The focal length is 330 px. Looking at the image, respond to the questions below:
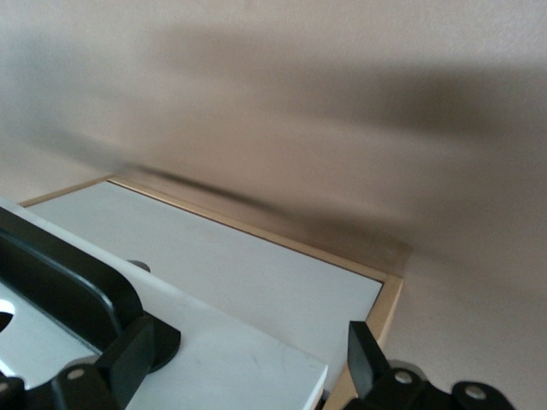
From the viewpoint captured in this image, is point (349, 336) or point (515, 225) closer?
point (349, 336)

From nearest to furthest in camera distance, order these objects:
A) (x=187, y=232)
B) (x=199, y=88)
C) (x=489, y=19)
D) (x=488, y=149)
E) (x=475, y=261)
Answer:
1. (x=489, y=19)
2. (x=488, y=149)
3. (x=475, y=261)
4. (x=199, y=88)
5. (x=187, y=232)

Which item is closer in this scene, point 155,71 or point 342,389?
point 342,389

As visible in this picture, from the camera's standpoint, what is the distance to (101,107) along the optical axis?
35.1 centimetres

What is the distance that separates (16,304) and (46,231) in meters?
0.05

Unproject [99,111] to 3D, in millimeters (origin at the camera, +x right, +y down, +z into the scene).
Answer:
(-190, -103, 355)

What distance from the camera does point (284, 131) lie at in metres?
0.25

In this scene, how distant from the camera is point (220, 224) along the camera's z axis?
1.011 ft

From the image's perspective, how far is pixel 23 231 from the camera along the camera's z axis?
0.16 m

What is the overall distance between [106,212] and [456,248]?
306mm

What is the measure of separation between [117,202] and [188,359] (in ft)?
0.78

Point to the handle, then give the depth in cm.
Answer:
(60, 273), 15.2 cm

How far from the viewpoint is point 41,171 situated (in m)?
0.48

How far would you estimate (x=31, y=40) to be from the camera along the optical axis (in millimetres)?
371

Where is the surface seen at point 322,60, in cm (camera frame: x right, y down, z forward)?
(3.1, -9.5, 21.5)

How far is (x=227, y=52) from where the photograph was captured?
248mm

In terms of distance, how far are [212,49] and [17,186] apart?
1.579 feet

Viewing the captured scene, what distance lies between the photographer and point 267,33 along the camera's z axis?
0.743ft
